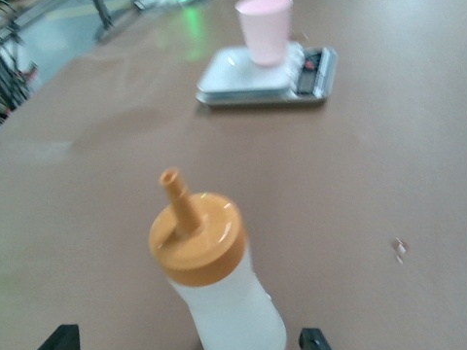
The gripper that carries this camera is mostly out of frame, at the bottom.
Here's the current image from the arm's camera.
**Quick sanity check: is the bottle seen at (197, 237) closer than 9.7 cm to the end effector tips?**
yes

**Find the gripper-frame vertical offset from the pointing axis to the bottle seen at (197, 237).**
up 3.5 cm

